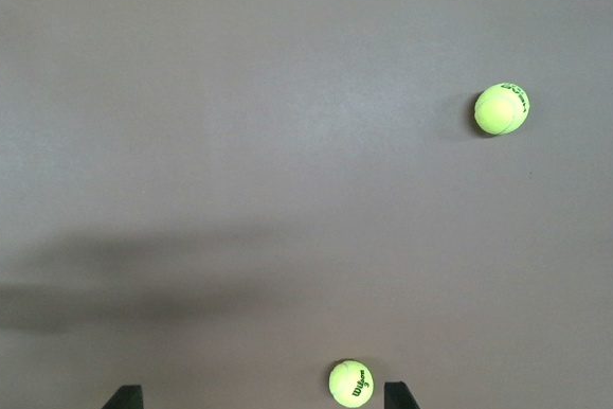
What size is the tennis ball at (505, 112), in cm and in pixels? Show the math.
Real size ≈ 6.6 cm
Edge pixels: (484, 91), (519, 126)
Size in pixels = √((519 - 484)² + (126 - 91)²) = 49 px
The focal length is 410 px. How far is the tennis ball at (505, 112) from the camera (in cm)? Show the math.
Depth = focal length × real size / size in pixels = 410 × 6.6 / 49 = 55.2 cm
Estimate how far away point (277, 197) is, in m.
0.615
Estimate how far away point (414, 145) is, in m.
0.598
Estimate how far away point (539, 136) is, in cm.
59.3
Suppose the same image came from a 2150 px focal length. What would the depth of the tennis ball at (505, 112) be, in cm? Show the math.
Depth = focal length × real size / size in pixels = 2150 × 6.6 / 49 = 289.6 cm
